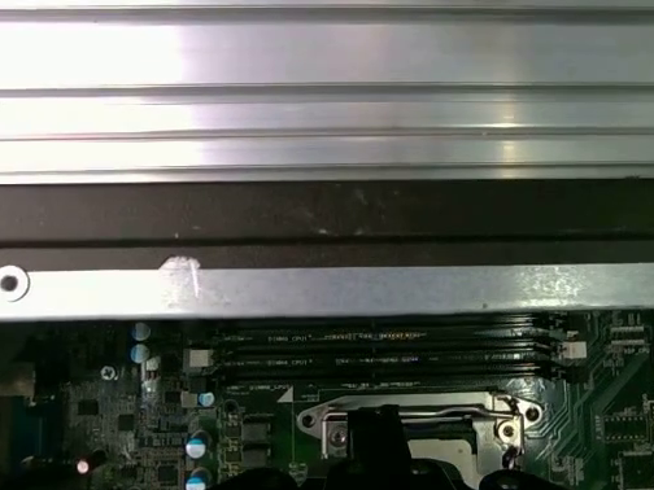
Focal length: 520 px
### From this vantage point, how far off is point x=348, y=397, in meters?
0.215 meters

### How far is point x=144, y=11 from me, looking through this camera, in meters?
0.247 meters

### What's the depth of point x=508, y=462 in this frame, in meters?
0.208 meters

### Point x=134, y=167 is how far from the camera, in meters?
0.253 meters

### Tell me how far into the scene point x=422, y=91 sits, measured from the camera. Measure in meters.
0.249 meters

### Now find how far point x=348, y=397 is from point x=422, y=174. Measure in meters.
0.112 meters

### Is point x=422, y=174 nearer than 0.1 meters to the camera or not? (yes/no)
No

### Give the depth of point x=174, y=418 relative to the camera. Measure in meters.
0.216 meters

